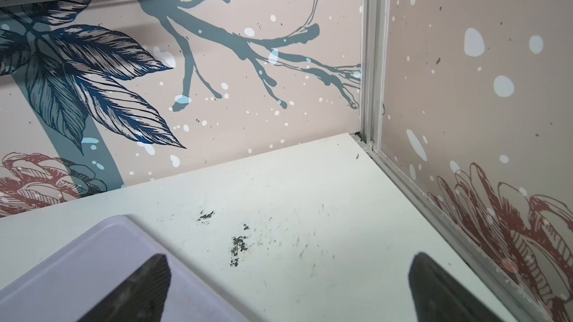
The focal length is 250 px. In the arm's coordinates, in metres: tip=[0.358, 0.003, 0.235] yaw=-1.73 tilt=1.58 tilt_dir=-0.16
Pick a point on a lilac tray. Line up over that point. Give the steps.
Lilac tray: at (35, 308)
Spot straight below the gripper: below the image
Offset right in the image ≈ -0.358 m
Offset up in the image ≈ 0.128 m
Image right, in the arm's axes = (cos(yaw), sin(yaw)) = (cos(-1.73), sin(-1.73)) = (-0.159, -0.987)
Image up, in the arm's axes = (-sin(yaw), cos(yaw)) = (0.987, -0.159)
Move = offset right × image right + offset up × image up = -0.358 × (-0.159, -0.987) + 0.128 × (0.987, -0.159) = (0.183, 0.333) m
New position = tip + move = (0.358, 0.003) + (0.183, 0.333) = (0.541, 0.336) m
Length of the move = √(0.183² + 0.333²) = 0.380 m
Already lined up (within 0.02 m)? 0.380 ≥ 0.02, so no
